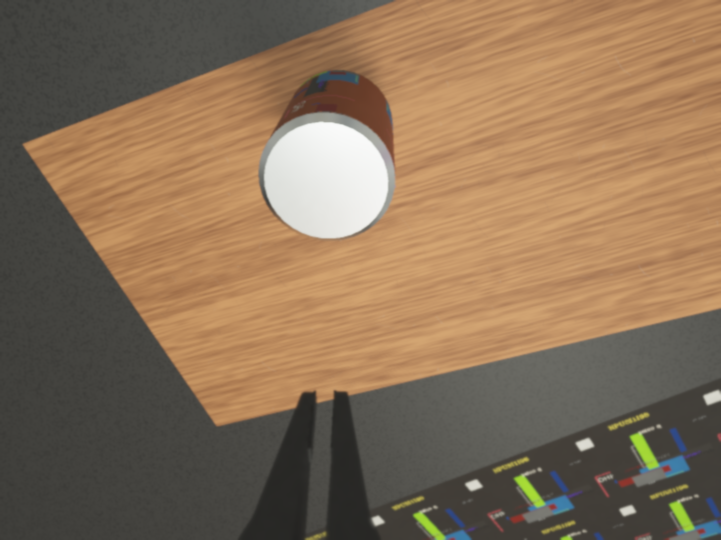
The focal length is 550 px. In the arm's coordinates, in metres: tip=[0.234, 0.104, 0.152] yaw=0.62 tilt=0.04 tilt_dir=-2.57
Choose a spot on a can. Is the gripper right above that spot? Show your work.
Can: pixel (330, 158)
Spot straight below the gripper: (356, 153)
Offset right in the picture ≈ -0.013 m
Offset up in the picture ≈ -0.003 m
Picture right, in the arm's axes = (cos(yaw), sin(yaw)) = (cos(0.62), sin(0.62)) = (0.814, 0.581)
Picture up, in the arm's axes = (-sin(yaw), cos(yaw)) = (-0.581, 0.814)
Move = offset right * picture right + offset up * picture up = -0.013 * (0.814, 0.581) + (-0.003) * (-0.581, 0.814) = (-0.009, -0.010) m
New position = tip + move = (0.234, 0.104) + (-0.009, -0.010) = (0.225, 0.094) m
Length of the move = sqrt((-0.009)^2 + (-0.010)^2) = 0.013 m
Lined up (within 0.02 m)? 0.013 < 0.02, so yes
